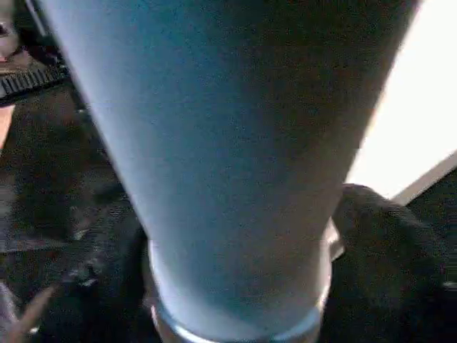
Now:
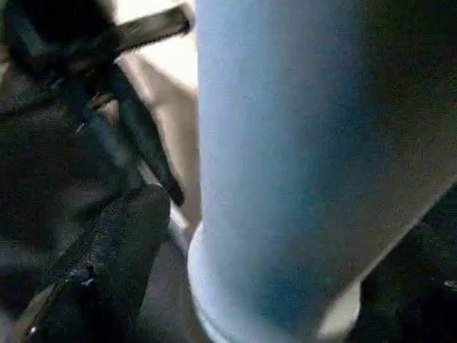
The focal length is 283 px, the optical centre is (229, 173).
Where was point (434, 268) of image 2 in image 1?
on the gripper
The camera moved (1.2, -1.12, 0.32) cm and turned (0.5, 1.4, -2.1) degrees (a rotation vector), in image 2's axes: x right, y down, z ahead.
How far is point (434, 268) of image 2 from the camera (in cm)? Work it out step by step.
Same point in image 1: it moves with the camera, so can't triangulate
Estimated depth ≈ 6.1 cm
